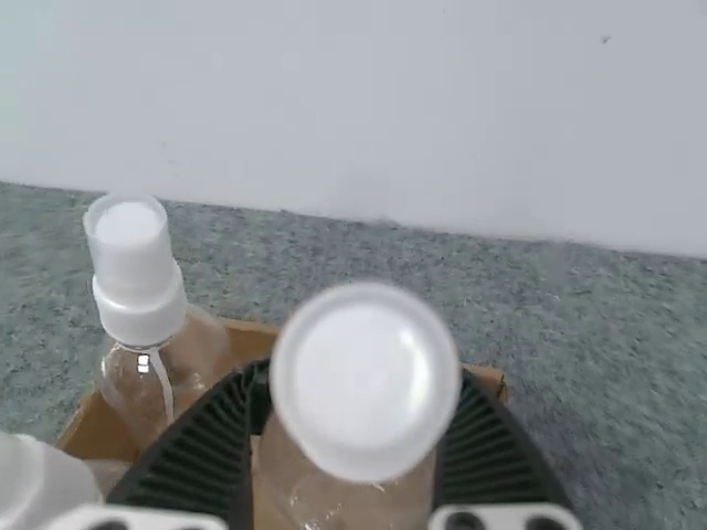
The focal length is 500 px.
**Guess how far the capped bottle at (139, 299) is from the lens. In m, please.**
About 0.137 m

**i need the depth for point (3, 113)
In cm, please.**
About 32.4 cm

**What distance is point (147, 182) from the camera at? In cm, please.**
About 35.5 cm

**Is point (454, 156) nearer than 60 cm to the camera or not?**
Yes

